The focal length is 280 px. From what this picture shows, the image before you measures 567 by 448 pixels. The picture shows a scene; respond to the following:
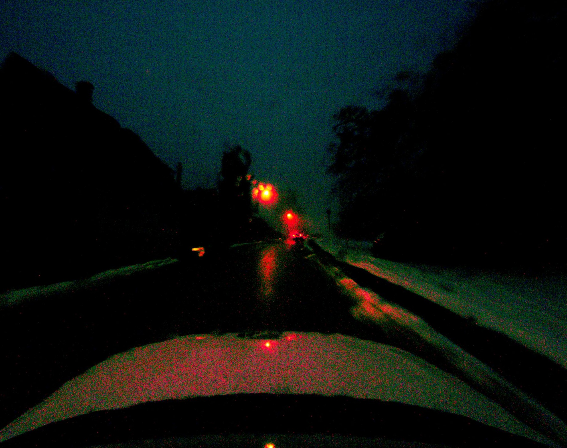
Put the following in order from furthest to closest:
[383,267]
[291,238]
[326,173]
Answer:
[291,238]
[326,173]
[383,267]

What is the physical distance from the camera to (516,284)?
6.70m

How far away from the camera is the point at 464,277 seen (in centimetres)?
722

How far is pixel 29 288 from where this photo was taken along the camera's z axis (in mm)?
6168

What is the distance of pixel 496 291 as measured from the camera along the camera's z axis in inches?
222

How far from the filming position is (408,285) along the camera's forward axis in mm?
6570

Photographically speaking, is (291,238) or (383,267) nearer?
(383,267)

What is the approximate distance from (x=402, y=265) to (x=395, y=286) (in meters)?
2.99

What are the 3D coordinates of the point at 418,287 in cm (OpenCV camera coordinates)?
(282, 132, 617)

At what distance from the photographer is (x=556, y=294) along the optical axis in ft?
19.1

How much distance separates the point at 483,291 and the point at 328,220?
470 inches

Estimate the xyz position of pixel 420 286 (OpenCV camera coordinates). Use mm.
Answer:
(2864, 1298, 6180)

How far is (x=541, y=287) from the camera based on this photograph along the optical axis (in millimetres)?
6467

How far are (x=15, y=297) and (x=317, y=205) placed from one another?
1458 cm

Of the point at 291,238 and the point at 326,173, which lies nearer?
the point at 326,173

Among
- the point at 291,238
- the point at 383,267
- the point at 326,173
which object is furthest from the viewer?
the point at 291,238

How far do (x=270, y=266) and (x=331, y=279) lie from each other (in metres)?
3.81

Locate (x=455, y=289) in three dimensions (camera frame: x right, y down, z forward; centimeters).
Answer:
(334, 127, 583)

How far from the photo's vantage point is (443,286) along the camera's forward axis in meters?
5.86

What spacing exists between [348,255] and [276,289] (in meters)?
6.81

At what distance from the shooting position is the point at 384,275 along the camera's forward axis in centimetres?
784

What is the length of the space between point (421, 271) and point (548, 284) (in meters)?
2.44
